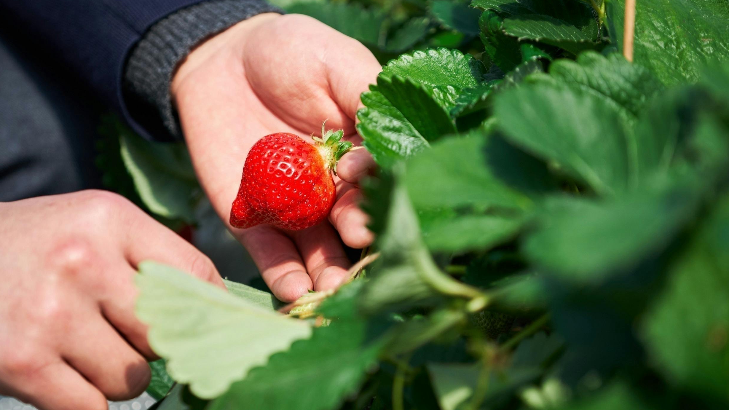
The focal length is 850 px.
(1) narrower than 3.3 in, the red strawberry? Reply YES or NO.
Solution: YES
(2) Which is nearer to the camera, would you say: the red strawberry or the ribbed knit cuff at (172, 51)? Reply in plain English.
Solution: the red strawberry
